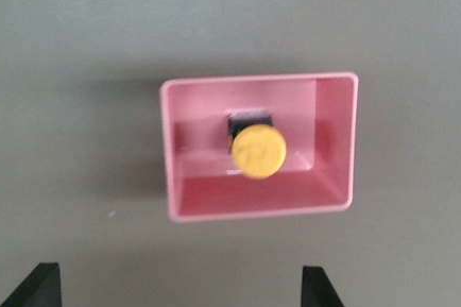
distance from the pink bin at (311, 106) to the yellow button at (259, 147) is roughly ten centimetres
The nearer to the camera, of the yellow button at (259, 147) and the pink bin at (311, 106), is the yellow button.
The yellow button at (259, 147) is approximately four centimetres in width.
